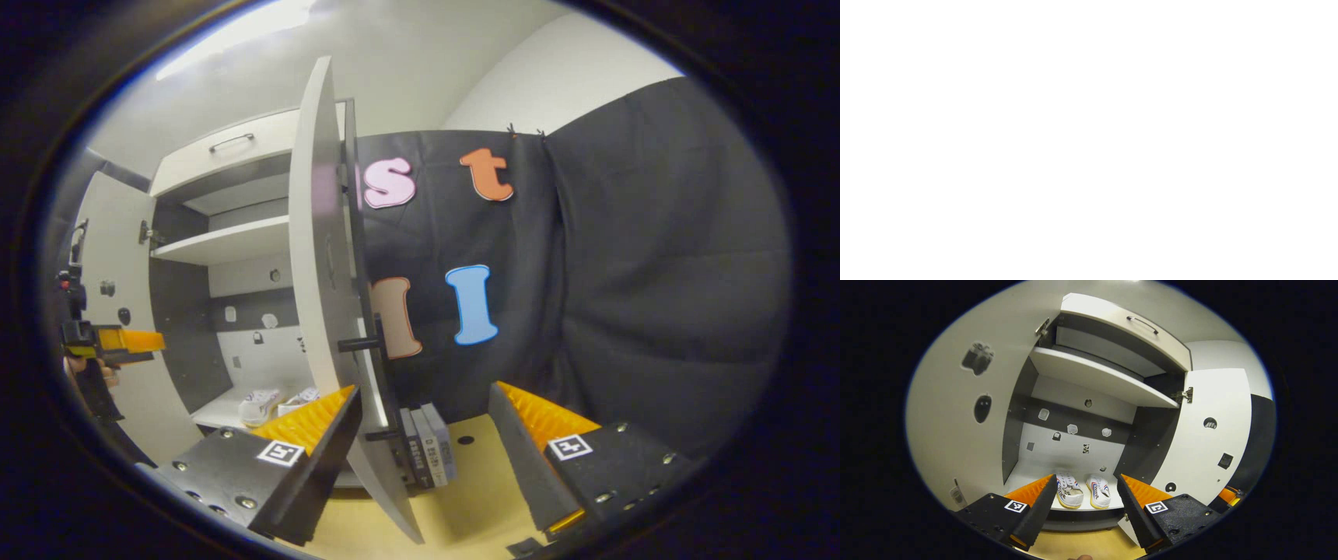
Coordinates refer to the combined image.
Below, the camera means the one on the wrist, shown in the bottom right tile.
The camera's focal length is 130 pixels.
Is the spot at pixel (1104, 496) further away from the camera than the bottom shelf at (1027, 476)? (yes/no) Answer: No
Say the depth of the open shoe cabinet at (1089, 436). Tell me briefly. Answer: Somewhere near 20.9 inches.
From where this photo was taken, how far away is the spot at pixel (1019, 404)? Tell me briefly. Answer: Close to 13.0 inches.
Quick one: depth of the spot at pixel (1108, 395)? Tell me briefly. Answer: It's about 20.6 inches away.
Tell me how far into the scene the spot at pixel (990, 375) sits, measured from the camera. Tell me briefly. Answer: It's about 4.0 inches away.
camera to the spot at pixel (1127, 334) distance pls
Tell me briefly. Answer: Depth: 10.1 inches.
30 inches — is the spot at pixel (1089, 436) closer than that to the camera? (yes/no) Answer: Yes
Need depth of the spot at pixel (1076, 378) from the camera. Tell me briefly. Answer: Around 15.4 inches.
